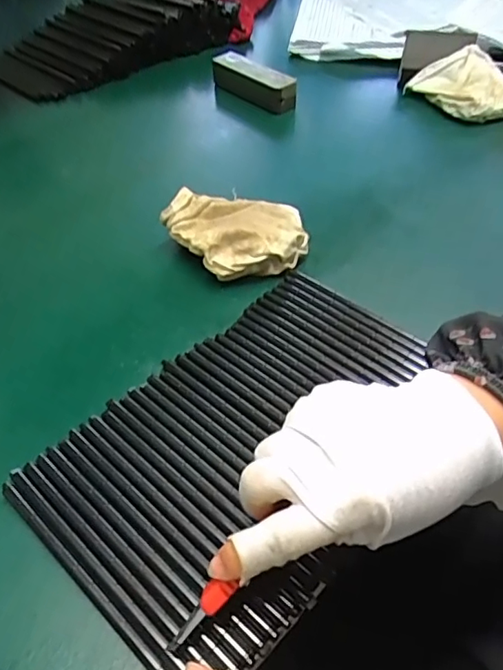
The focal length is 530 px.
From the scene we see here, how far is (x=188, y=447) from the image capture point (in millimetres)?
323

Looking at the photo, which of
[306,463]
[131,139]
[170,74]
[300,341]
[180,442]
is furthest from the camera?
[170,74]

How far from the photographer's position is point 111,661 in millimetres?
247

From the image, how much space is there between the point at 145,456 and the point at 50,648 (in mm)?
111

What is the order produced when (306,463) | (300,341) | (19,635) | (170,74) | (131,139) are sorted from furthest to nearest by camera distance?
(170,74) → (131,139) → (300,341) → (19,635) → (306,463)

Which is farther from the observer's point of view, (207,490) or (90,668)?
(207,490)

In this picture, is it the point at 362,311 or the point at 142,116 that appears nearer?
the point at 362,311

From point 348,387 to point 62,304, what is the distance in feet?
0.855

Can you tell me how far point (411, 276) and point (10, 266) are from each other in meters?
0.345

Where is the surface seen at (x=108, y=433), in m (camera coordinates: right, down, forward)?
(-0.091, 0.063, 0.333)

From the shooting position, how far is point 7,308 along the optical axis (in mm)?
429

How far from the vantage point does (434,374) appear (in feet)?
0.907

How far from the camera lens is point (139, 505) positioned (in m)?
0.298

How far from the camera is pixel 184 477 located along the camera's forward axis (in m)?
0.310

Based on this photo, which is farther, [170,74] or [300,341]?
[170,74]

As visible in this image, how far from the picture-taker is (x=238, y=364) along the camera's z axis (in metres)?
0.366

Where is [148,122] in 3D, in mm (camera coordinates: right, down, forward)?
(-128, -261, 668)

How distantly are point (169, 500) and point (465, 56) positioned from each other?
23.27 inches

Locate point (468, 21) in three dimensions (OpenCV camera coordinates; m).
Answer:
(0.281, -0.408, 0.728)

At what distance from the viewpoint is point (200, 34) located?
765 mm

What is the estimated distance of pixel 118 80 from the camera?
735mm

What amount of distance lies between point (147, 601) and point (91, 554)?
43mm

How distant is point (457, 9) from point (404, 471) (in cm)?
70.8
